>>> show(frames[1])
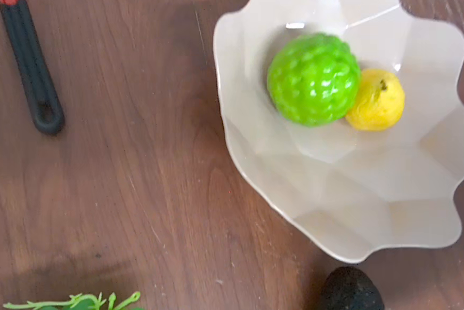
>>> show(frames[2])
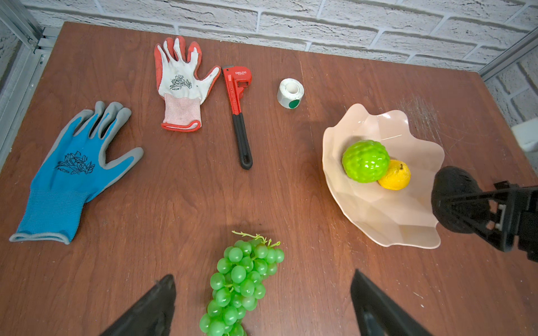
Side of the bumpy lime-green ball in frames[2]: right.
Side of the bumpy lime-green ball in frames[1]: right.
